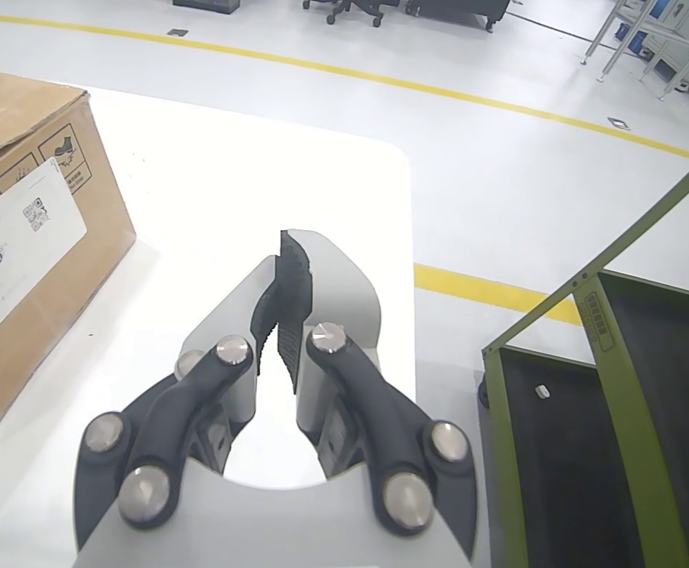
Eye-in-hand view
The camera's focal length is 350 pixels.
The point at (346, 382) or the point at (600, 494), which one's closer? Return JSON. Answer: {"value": "point at (346, 382)"}
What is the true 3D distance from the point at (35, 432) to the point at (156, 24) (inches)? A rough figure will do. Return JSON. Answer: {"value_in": 110}
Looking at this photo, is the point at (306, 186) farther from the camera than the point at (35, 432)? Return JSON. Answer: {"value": true}
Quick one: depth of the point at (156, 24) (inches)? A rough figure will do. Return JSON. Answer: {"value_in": 80}
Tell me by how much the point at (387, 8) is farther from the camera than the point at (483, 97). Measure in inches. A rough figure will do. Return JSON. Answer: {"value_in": 28}
